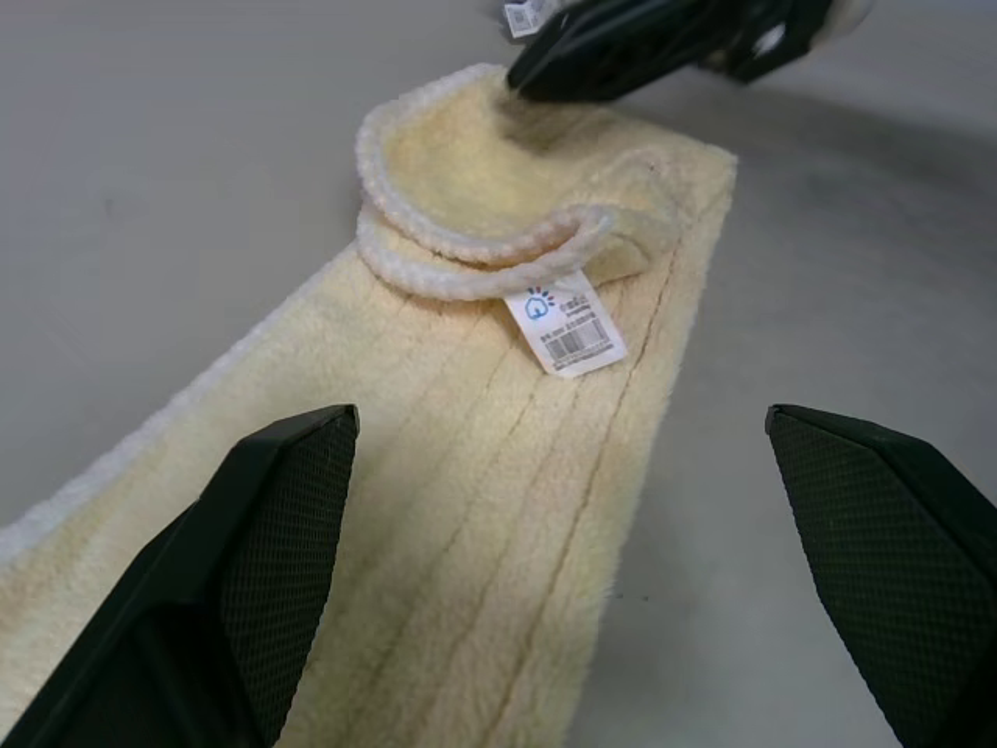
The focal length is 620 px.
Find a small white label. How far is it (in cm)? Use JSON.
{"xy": [570, 324], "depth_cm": 17.3}
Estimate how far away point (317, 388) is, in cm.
16.2
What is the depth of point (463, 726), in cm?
11.4
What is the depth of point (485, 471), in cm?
15.4
